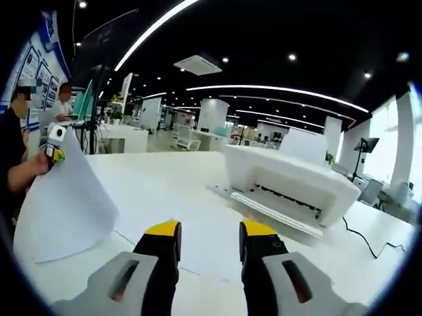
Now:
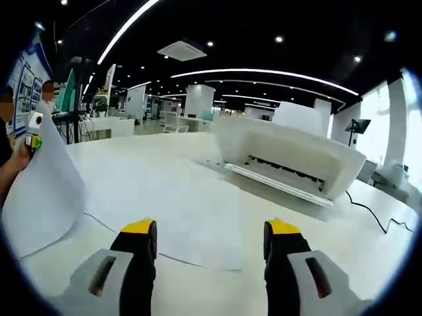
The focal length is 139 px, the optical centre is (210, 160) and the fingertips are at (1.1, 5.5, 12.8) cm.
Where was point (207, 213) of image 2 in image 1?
[212, 237]
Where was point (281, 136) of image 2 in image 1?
[283, 170]
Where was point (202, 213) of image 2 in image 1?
[208, 237]
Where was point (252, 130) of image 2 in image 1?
[258, 164]
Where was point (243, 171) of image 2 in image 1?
[247, 201]
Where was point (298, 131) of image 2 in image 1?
[298, 167]
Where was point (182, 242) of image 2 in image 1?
[190, 259]
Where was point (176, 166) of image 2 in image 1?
[188, 190]
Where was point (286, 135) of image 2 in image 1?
[287, 170]
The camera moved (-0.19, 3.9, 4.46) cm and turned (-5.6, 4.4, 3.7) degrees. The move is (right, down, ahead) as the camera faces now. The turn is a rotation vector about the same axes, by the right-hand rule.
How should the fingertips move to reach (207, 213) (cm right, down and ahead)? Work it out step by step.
In image 1: (212, 237)
Lens distortion: too large to triangulate
Estimated depth ~ 19.6 cm
Right of the camera ~ -0.5 cm
Down from the camera ~ 8.0 cm
Offset = (right, down, depth) - fingertips = (-0.5, 8.0, 19.6) - (1.1, 5.5, 12.8) = (-1.6, 2.5, 6.8) cm
Between the fingers? no
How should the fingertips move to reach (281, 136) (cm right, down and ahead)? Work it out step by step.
In image 1: (283, 170)
Lens distortion: too large to triangulate
Estimated depth ~ 27.7 cm
Right of the camera ~ 15.9 cm
Down from the camera ~ -5.2 cm
Offset = (right, down, depth) - fingertips = (15.9, -5.2, 27.7) - (1.1, 5.5, 12.8) = (14.8, -10.7, 14.9) cm
Between the fingers? no
